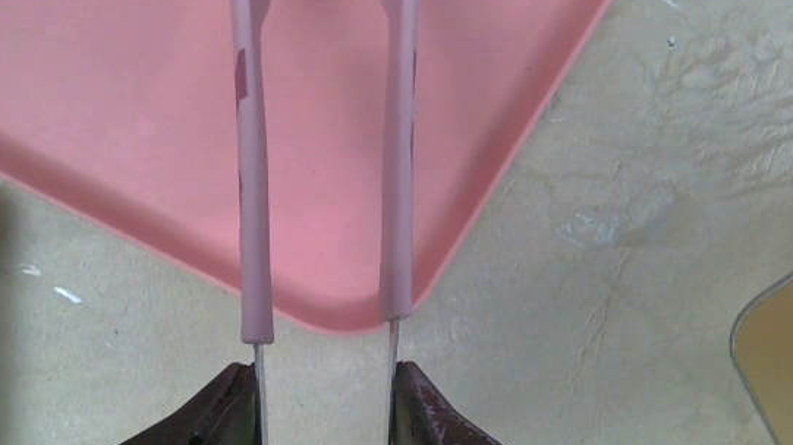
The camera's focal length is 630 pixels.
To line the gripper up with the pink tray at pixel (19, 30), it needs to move 10 cm left.
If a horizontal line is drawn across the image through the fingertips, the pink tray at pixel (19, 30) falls above it.
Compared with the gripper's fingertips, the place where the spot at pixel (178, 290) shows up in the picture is higher.
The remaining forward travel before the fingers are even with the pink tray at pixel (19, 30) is 10 cm.
